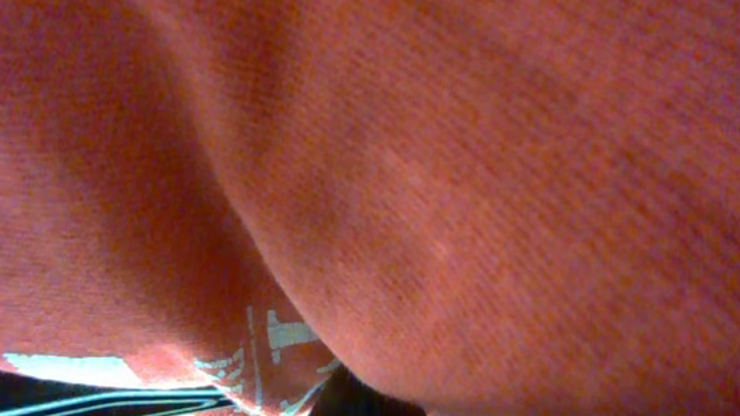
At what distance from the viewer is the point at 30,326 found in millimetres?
78

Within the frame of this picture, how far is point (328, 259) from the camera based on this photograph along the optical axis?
69 millimetres

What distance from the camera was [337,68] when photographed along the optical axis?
5.6 centimetres

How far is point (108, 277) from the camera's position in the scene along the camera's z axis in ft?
0.253

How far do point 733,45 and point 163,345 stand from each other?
0.097 metres

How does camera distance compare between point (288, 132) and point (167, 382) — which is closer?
point (288, 132)

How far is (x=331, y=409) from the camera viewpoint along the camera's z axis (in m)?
0.066

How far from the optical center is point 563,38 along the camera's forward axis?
0.046 metres

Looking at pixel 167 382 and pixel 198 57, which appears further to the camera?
pixel 167 382

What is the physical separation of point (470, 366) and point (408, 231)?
2.0 centimetres

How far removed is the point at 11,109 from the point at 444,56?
6.0 centimetres

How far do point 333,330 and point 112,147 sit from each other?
0.046 meters

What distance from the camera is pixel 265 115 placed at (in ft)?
0.209

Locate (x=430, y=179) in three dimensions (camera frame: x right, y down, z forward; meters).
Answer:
(0.008, -0.004, 0.057)

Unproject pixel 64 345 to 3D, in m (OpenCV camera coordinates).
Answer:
(-0.057, 0.026, 0.081)

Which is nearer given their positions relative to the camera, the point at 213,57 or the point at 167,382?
the point at 213,57

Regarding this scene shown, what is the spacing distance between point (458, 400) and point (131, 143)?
64 mm

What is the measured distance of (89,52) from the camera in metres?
0.062

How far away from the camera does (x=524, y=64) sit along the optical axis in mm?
49

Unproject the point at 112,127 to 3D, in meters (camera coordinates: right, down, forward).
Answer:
(-0.040, -0.012, 0.068)

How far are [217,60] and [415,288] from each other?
0.042 metres
